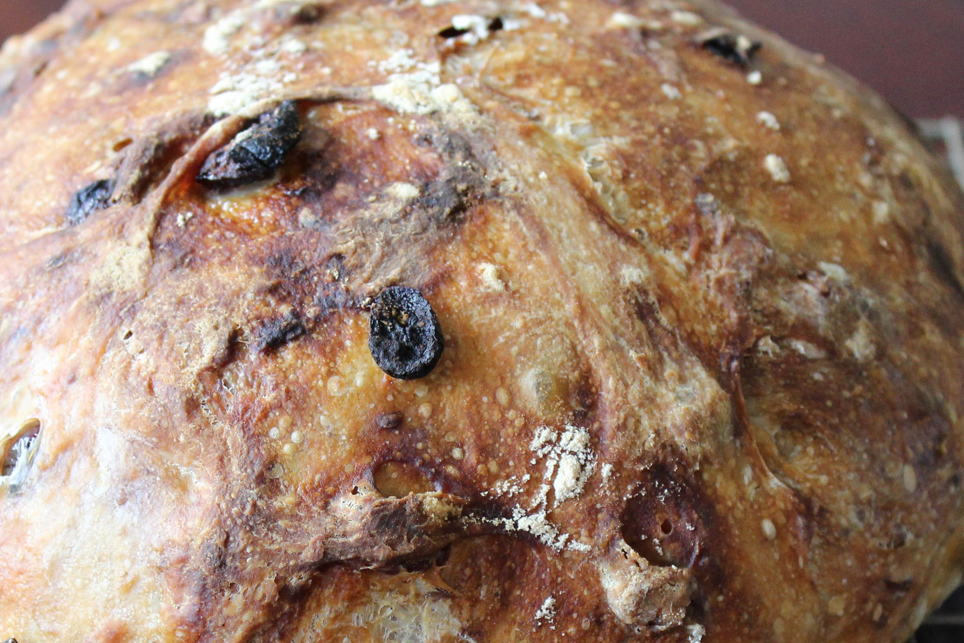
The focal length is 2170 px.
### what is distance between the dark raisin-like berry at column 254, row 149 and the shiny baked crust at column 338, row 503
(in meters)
Measured point to point, the dark raisin-like berry at column 254, row 149 and the shiny baked crust at column 338, row 503 are 0.063 meters apart.

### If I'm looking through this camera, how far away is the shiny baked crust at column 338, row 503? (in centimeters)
The shiny baked crust at column 338, row 503 sits 34.4 centimeters from the camera.

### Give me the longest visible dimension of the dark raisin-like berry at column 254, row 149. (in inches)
The length of the dark raisin-like berry at column 254, row 149 is about 0.7 inches.

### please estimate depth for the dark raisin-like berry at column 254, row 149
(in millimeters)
The dark raisin-like berry at column 254, row 149 has a depth from the camera of 363 millimeters.

